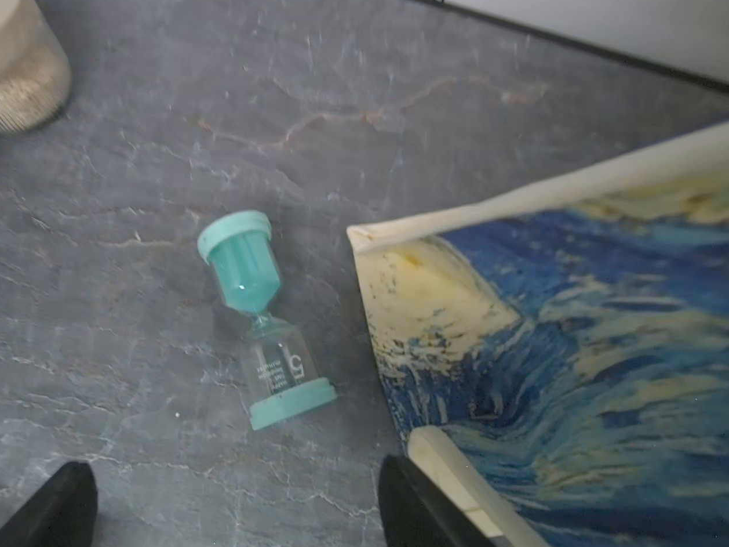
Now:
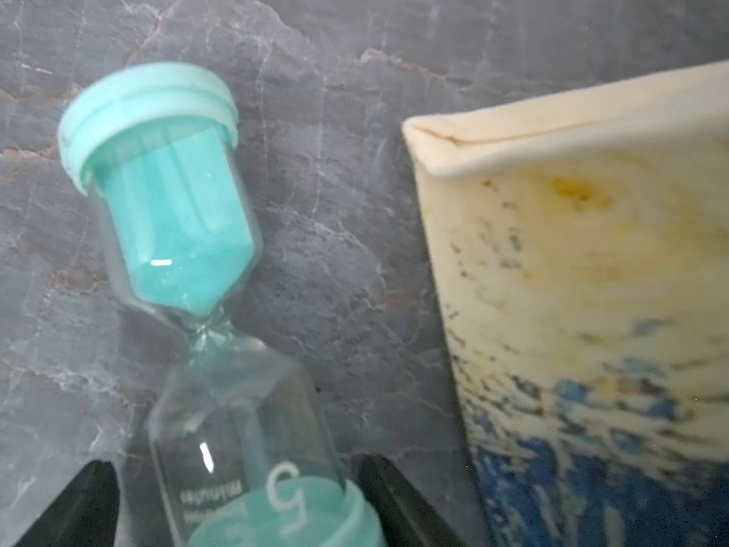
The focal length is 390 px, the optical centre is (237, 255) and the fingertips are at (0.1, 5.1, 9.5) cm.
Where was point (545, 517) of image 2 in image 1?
[414, 406]
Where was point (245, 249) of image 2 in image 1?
[276, 283]
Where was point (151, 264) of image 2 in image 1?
[239, 287]
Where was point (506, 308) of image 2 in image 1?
[390, 310]
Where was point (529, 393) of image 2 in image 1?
[399, 346]
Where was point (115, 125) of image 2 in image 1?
[225, 235]
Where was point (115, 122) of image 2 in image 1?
[225, 234]
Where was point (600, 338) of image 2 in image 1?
[422, 319]
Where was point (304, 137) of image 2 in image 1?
[300, 234]
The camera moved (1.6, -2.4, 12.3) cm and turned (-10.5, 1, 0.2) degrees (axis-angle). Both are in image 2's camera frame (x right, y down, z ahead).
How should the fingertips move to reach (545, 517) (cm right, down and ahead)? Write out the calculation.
Match in image 1: (414, 406)
Lens distortion: small
Corrected for the turn = (414, 406) rotated by (10.5, -1, -0.2) degrees = (398, 327)
Shift in y = 327 − 517 = -190 px
Pixels from centre = 327 − 255 = 72 px
Depth = (focal length × move down − pixels from centre × move ahead) / shift = (390 × (-2.4) − 72 × 12.3) / (-190) = (-936 − 885.6) / (-190) = -1821.6 / (-190) = 9.6 cm
Right of the camera ≈ 7.6 cm
Down from the camera ≈ 6.0 cm
Offset = (right, down, depth) − fingertips = (7.6, 6.0, 9.6) − (0.1, 5.1, 9.5) = (7.5, 0.9, 0.1) cm
Between the fingers? no
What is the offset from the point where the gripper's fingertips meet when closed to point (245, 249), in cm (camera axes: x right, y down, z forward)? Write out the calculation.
Match in image 1: (276, 283)
Lens distortion: small, but non-square pixels can throw off triangulation
Depth by eye ≈ 9.2 cm
Right of the camera = (x − centre x) × depth / focal length = (245 − 237) × 9.2 / 390 = 0.2 cm
Down from the camera = (y − centre y) × depth / focal length = (249 − 255) × 9.2 / 390 = -0.1 cm
Offset = (right, down, depth) − fingertips = (0.2, -0.1, 9.2) − (0.1, 5.1, 9.5) = (0.1, -5.2, -0.3) cm
Between the fingers? no
